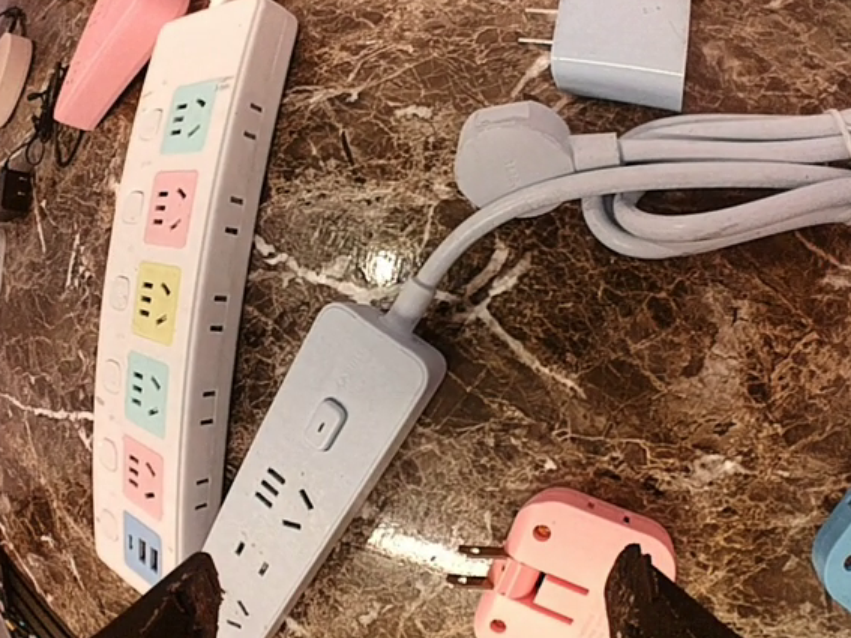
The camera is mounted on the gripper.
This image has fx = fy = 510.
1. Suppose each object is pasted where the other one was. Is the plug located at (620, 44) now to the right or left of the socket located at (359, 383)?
Left
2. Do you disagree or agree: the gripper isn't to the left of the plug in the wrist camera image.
Disagree
